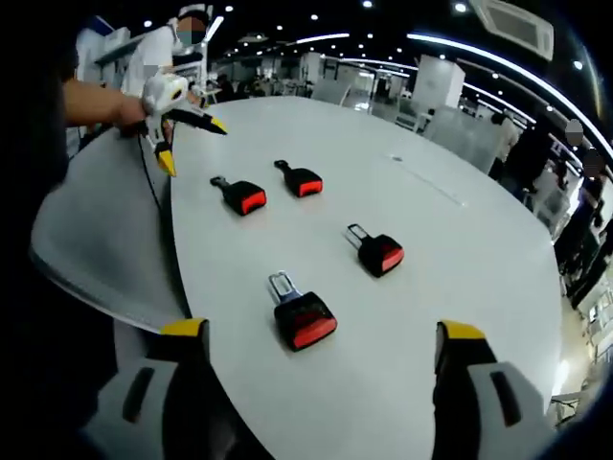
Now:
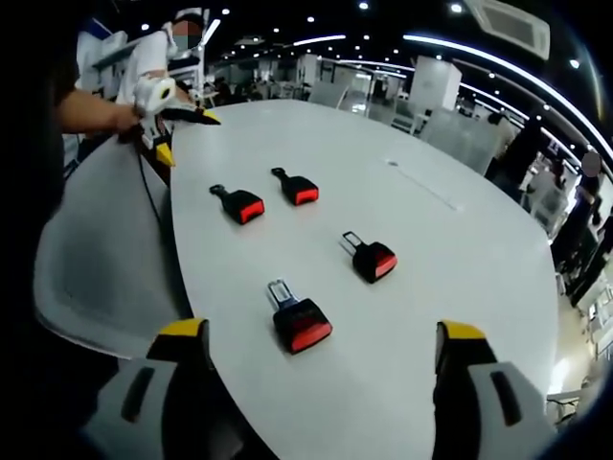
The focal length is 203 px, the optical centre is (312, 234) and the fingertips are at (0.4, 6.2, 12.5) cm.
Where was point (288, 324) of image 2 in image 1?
[289, 320]
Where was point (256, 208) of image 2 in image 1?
[257, 199]
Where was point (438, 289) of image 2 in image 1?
[444, 285]
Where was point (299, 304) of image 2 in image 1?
[301, 297]
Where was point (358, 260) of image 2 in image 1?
[364, 253]
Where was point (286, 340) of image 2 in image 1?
[288, 337]
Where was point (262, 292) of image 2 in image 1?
[263, 285]
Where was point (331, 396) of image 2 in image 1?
[336, 396]
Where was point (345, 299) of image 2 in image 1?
[350, 293]
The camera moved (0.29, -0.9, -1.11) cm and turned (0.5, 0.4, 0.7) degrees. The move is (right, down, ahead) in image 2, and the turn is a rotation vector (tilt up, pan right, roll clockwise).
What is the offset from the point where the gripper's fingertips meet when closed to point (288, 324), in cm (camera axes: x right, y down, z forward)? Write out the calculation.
Match in image 1: (289, 320)
Lens distortion: small
Corrected for the turn = (289, 320) rotated by (-0.5, -0.4, -0.7) degrees = (289, 322)
Disparity in y = 322 - 324 = -2 px, too small to triangulate
Depth ≈ 18.5 cm
Right of the camera ≈ -2.4 cm
Down from the camera ≈ 8.9 cm
Offset = (right, down, depth) - fingertips = (-2.4, 8.9, 18.5) - (0.4, 6.2, 12.5) = (-2.8, 2.7, 6.0) cm
Would closing now pinch that exact spot? no
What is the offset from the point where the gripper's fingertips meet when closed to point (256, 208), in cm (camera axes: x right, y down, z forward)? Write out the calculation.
Match in image 1: (257, 199)
Lens distortion: small
Corrected for the turn = (257, 199) rotated by (-0.5, -0.4, -0.7) degrees = (255, 201)
Disparity in y = 201 - 208 = -7 px, too small to triangulate
Depth ≈ 31.1 cm
Right of the camera ≈ -9.0 cm
Down from the camera ≈ -4.2 cm
Offset = (right, down, depth) - fingertips = (-9.0, -4.2, 31.1) - (0.4, 6.2, 12.5) = (-9.4, -10.4, 18.6) cm
Would closing now pinch that exact spot? no
